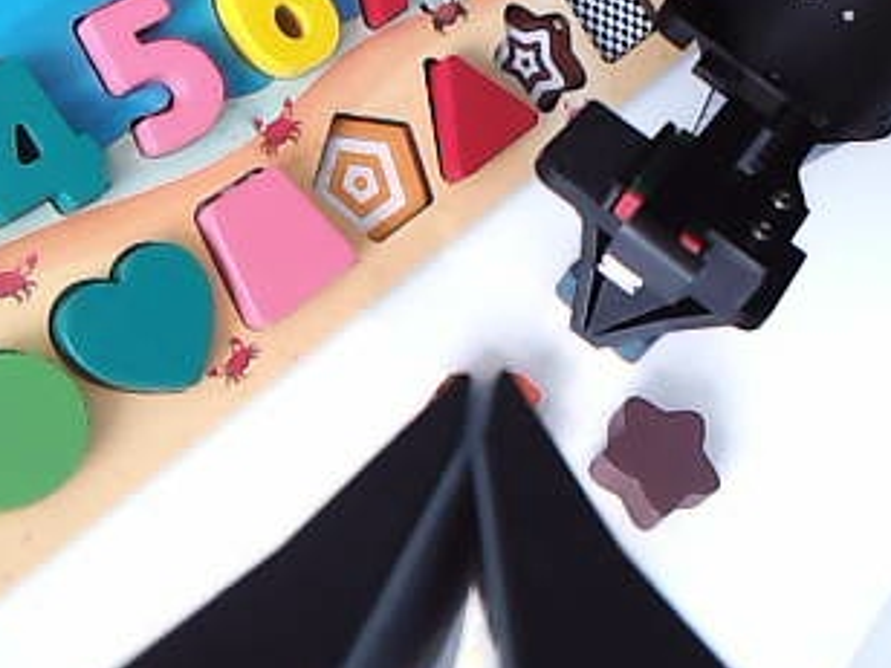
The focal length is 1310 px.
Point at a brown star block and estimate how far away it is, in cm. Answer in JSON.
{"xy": [655, 467], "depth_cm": 36.4}
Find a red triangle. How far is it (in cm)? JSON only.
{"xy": [481, 120], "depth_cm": 40.2}
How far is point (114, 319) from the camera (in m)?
0.315
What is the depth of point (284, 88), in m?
0.362
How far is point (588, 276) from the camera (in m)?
0.333
